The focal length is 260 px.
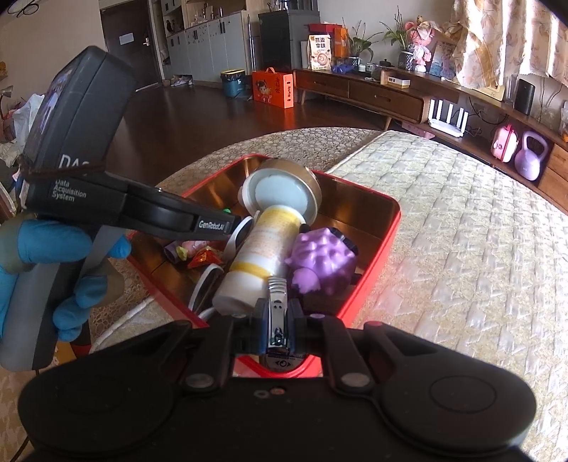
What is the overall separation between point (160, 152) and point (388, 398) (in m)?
1.991

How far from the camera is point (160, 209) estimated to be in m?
0.112

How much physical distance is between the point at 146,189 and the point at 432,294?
243 mm

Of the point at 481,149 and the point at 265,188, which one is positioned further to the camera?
the point at 481,149

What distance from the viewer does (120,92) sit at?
3.25 inches

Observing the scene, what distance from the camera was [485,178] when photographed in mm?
351

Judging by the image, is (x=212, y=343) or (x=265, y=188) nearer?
(x=212, y=343)

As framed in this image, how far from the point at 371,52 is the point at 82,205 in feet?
7.412

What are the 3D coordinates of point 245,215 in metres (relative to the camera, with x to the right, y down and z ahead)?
(-0.039, -0.031, 0.303)

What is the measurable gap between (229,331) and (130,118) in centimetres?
339.6

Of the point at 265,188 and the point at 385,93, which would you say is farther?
the point at 385,93

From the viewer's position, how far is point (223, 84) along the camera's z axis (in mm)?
2429

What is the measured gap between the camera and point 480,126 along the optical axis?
123.7 centimetres

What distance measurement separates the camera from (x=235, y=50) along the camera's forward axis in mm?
2303

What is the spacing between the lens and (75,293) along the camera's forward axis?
4.41 inches

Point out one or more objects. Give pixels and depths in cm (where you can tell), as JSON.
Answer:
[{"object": "round gold can", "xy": [284, 184], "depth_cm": 23.6}, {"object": "metal nail clipper", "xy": [278, 309]}, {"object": "purple spiky toy", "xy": [323, 259], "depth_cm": 17.7}, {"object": "white-and-yellow tube", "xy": [258, 252], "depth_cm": 19.8}, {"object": "red tin", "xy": [386, 226]}]

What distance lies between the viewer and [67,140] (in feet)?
0.241

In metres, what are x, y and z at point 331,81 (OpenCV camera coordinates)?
(0.398, -1.209, 1.698)
